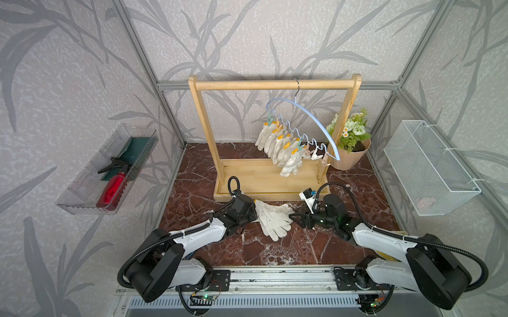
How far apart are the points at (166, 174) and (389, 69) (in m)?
1.263
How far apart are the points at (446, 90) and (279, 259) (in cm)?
92.8
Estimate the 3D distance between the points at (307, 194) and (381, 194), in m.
0.510
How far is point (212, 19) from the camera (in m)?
0.769
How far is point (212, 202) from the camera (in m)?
0.969
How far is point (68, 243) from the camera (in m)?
0.563
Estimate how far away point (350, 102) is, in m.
0.656
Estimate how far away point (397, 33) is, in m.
0.807
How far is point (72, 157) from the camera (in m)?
0.571
